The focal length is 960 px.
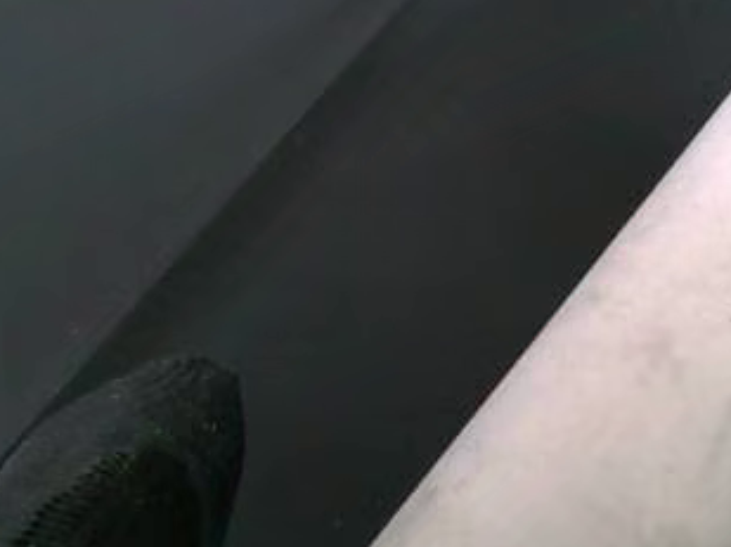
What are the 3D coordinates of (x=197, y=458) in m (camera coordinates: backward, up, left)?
(-0.088, -0.016, 0.015)

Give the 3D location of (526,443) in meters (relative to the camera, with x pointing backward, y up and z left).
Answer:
(-0.079, -0.014, -0.013)

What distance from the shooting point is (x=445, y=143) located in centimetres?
15.0

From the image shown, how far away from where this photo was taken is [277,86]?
0.593ft

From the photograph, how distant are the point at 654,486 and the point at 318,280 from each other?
80mm

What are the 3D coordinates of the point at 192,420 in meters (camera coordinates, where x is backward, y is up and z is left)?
(-0.088, -0.013, 0.015)

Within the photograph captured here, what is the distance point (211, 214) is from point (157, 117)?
36 millimetres

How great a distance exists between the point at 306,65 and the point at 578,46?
54mm

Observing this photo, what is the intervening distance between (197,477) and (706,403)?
0.045 meters

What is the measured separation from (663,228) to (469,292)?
44 mm

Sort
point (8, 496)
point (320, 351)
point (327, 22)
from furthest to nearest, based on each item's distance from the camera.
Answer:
point (327, 22) → point (320, 351) → point (8, 496)

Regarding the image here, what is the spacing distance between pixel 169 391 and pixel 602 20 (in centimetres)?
9.7

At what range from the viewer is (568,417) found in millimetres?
79

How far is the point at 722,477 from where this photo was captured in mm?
71

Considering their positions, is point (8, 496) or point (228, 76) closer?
point (8, 496)

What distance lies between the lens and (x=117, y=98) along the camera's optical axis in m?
0.205

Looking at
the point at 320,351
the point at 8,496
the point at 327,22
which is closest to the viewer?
the point at 8,496

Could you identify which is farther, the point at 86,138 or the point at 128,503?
the point at 86,138

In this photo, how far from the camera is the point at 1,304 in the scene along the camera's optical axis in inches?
7.06

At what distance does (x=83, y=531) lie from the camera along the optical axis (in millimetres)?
72

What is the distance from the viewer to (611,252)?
0.299 ft

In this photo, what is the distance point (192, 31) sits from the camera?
207mm
